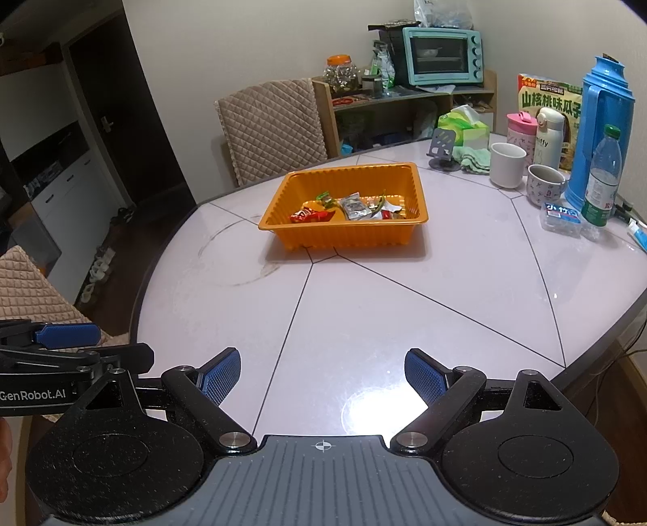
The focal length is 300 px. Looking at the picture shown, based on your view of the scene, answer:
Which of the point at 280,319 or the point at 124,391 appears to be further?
the point at 280,319

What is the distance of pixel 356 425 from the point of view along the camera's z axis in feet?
1.015

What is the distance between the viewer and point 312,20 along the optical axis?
1.070 m

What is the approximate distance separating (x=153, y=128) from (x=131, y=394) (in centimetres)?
324.1

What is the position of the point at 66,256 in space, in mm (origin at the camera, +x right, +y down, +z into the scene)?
(-1996, -177, 1705)

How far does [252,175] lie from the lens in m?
1.323

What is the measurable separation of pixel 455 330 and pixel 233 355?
32.6 cm

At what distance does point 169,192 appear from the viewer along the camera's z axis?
285.5 centimetres

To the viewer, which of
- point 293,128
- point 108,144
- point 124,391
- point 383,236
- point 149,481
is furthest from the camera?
point 108,144

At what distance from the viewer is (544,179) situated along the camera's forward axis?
506 mm

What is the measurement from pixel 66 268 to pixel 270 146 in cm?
184.7

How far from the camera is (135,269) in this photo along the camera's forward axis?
1.969 meters

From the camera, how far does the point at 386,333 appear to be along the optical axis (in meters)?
0.389

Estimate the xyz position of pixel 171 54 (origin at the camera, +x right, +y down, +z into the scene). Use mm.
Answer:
(-737, -1084, 1010)

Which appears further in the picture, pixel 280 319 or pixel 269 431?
pixel 280 319

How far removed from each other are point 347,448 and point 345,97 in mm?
1378

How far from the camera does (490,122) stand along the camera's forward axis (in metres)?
1.264

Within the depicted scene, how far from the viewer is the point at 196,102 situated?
122.3cm

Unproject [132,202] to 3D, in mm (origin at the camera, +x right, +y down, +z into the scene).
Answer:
(-2157, -866, 2825)

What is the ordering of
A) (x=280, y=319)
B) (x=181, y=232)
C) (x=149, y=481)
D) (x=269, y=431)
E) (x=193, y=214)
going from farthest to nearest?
1. (x=193, y=214)
2. (x=181, y=232)
3. (x=280, y=319)
4. (x=269, y=431)
5. (x=149, y=481)

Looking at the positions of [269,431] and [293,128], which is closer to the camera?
[269,431]

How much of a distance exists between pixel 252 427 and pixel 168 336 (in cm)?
22.9

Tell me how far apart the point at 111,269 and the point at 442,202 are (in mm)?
2502
